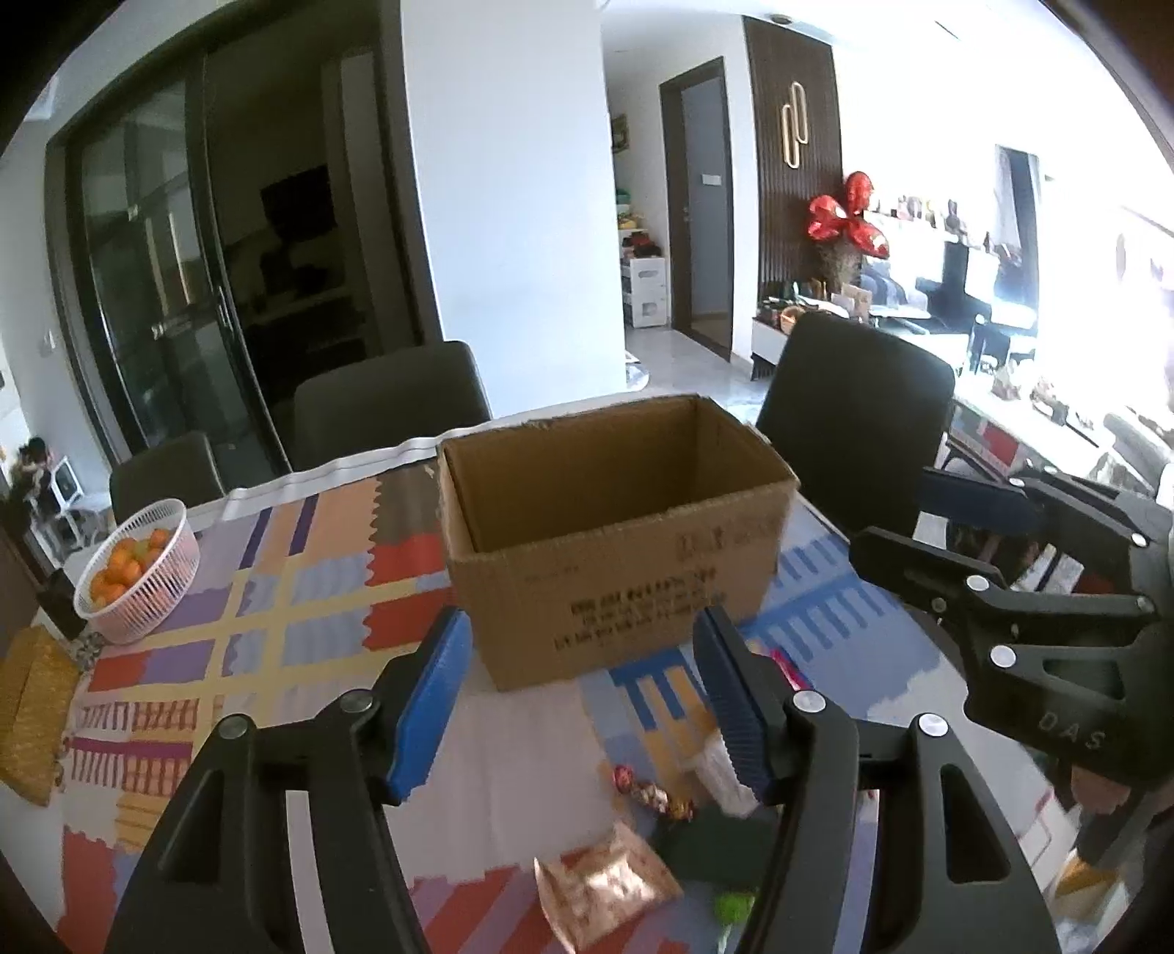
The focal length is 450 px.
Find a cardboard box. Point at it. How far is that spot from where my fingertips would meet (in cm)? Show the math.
Where the fingertips would meet: pixel (580, 616), depth ≈ 13.1 cm
Cardboard box: pixel (601, 588), depth ≈ 27.7 cm
Ahead = object depth - fingertip depth = 27.7 - 13.1 = 14.6 cm
Right of the fingertips ≈ 1.2 cm
Down from the fingertips ≈ 2.1 cm
Total distance = √(ahead² + right² + down²) = √(14.6² + 1.2² + 2.1²) = 14.8 cm
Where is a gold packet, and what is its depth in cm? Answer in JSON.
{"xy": [621, 879], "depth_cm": 18.7}
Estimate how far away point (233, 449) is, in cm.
137.5
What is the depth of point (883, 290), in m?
2.48
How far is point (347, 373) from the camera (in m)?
0.73
